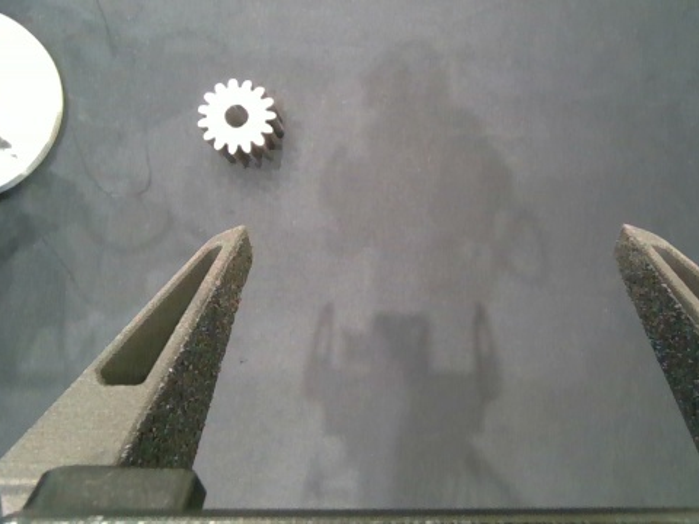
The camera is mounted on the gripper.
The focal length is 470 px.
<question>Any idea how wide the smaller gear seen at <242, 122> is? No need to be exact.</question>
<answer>Best guess: 51 millimetres.</answer>
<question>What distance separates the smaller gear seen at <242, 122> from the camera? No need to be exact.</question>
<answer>Somewhere near 319 millimetres.</answer>
